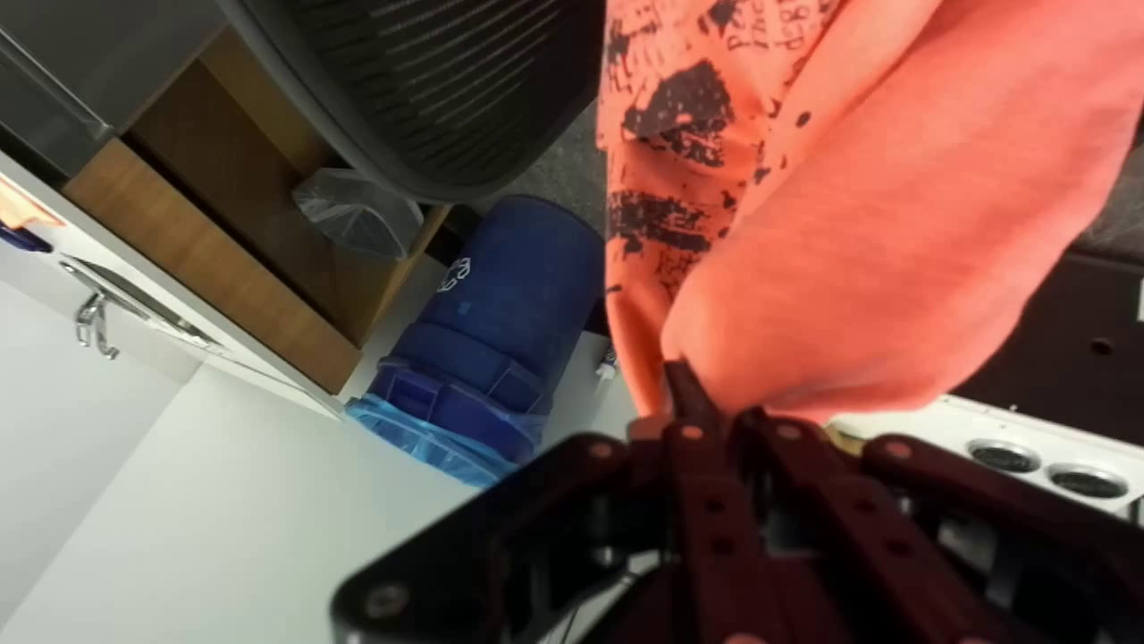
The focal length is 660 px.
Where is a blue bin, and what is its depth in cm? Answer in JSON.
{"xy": [510, 312], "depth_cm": 211.3}
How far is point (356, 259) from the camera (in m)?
2.30
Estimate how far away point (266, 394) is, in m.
2.26
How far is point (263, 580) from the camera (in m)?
2.14
